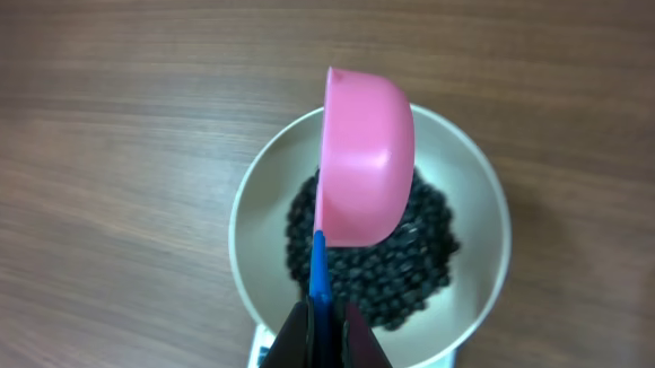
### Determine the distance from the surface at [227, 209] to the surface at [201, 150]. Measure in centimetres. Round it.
Around 7 cm

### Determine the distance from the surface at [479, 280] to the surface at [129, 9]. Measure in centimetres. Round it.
Around 51 cm

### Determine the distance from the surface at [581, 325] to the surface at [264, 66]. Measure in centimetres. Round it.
Around 37 cm

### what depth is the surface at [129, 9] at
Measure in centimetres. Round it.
Around 47 cm

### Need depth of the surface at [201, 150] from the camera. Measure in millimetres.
Around 385 mm

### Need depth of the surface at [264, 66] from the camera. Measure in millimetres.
Around 393 mm

